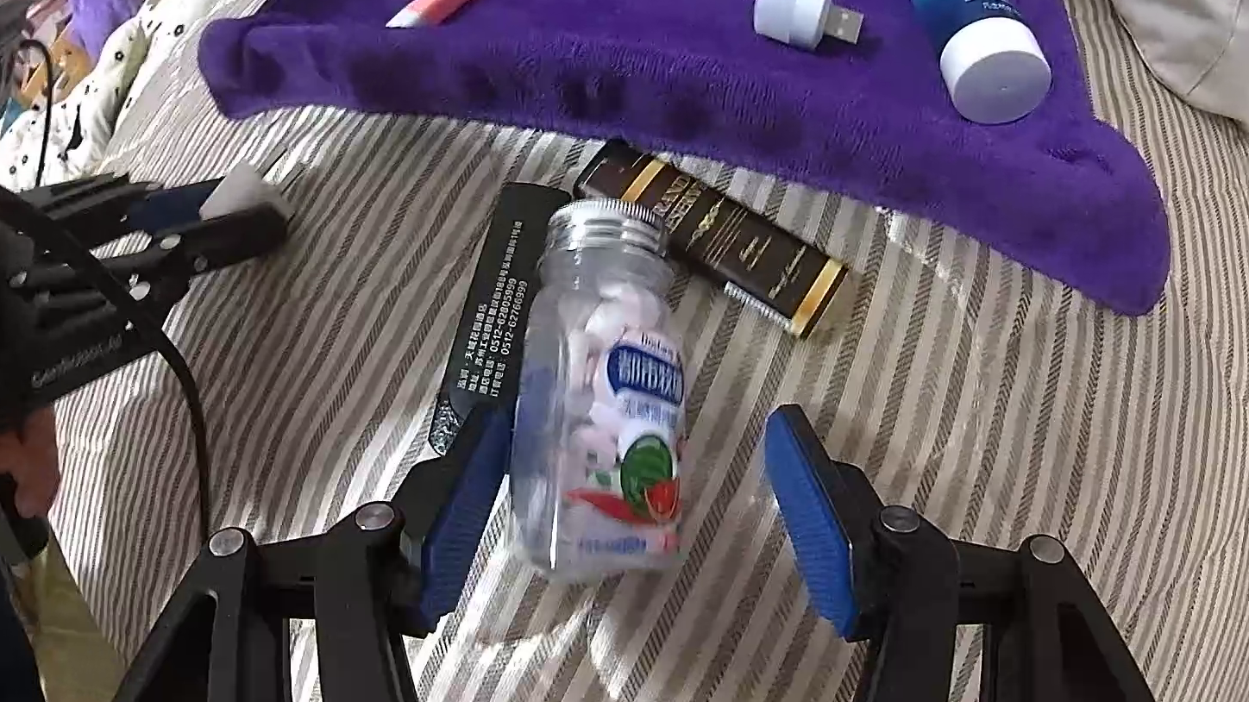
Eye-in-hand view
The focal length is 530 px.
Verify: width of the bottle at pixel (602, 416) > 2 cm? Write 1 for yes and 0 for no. 1
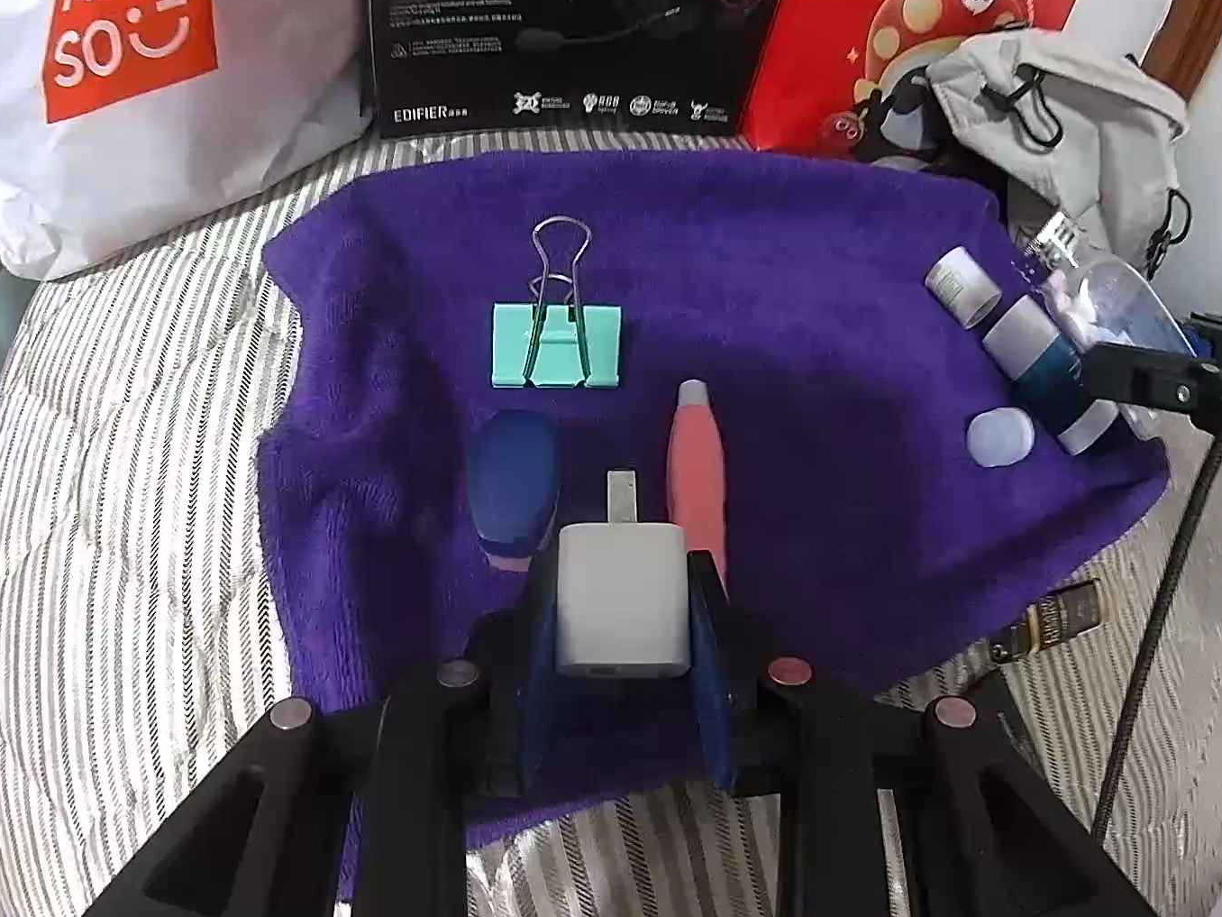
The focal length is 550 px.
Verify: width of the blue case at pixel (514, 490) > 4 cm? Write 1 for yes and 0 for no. 0
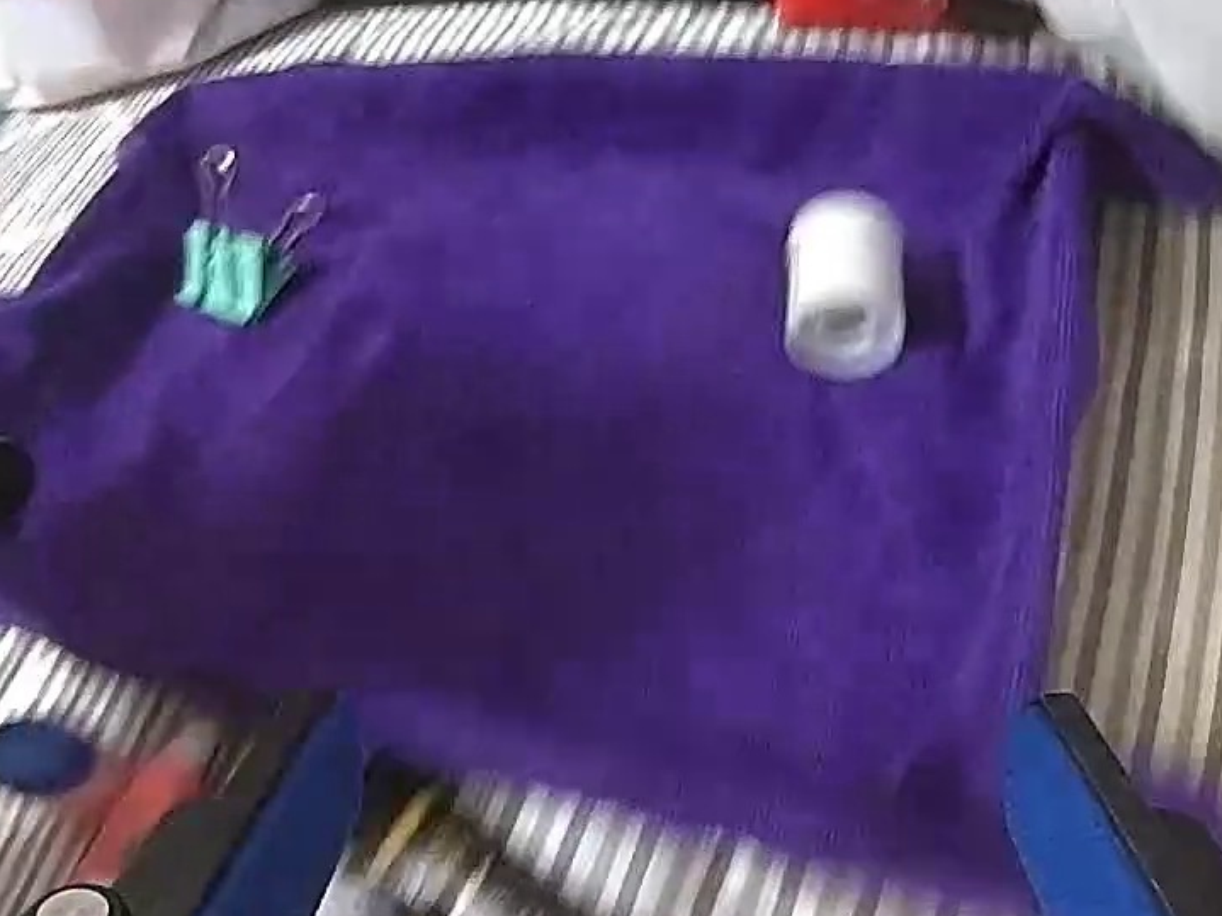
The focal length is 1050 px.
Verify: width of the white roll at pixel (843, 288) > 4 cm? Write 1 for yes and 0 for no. 0
